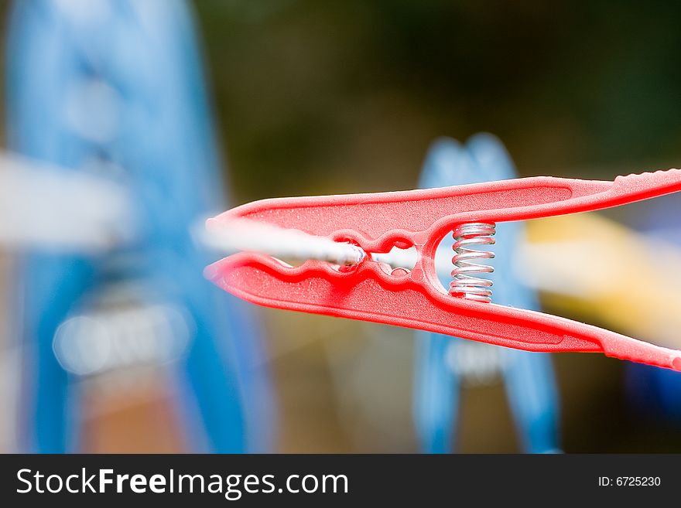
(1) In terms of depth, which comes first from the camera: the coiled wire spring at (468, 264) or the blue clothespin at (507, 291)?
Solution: the coiled wire spring
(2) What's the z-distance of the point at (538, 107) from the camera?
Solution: around 260mm
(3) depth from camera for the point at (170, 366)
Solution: around 227mm
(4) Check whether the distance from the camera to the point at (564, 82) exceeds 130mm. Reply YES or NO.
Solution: YES
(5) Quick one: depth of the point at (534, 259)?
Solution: around 259mm
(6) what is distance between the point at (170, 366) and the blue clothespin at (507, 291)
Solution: around 81mm
